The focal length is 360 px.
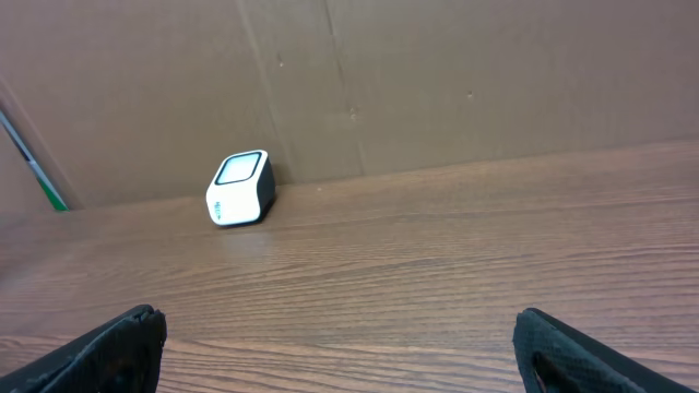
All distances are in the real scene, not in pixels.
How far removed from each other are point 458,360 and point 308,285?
18.7 centimetres

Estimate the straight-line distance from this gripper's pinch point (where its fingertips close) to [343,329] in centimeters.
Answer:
26.1

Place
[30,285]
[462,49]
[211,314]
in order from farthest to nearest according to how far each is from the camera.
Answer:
[30,285]
[462,49]
[211,314]

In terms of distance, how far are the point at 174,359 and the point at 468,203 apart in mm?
402

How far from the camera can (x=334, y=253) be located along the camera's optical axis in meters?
0.457

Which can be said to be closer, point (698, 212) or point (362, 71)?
point (698, 212)

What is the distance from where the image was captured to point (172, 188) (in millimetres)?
801

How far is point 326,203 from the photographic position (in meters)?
0.598

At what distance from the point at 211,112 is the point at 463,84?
18.28 inches

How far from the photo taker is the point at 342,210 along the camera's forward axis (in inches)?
22.19

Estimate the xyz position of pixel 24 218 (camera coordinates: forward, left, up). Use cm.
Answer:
(91.5, 84.0, -6.2)

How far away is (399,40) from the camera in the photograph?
54.8 centimetres

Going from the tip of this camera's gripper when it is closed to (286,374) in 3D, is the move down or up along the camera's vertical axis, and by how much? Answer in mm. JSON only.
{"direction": "down", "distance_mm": 122}

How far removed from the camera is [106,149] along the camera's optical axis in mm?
796

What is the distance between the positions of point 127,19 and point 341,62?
40.3 cm

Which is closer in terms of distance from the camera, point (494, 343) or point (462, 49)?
point (494, 343)

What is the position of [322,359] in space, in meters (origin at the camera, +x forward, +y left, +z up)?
(0.312, 0.021, -0.146)

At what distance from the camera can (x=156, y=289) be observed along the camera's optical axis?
0.474 m

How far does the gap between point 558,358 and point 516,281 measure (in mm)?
294

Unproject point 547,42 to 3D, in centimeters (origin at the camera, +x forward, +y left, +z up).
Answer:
(50.5, -29.0, 22.0)

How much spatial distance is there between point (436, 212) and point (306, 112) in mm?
299

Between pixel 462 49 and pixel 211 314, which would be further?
pixel 462 49

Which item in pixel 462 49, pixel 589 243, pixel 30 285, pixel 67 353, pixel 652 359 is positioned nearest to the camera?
pixel 67 353

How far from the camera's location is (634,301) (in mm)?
293

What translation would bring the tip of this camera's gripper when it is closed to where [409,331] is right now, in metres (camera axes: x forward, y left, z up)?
(0.225, -0.057, -0.089)

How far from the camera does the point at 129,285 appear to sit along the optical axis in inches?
19.74

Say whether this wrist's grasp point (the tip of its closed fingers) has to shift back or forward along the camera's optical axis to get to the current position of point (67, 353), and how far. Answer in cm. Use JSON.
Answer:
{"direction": "back", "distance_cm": 2.9}
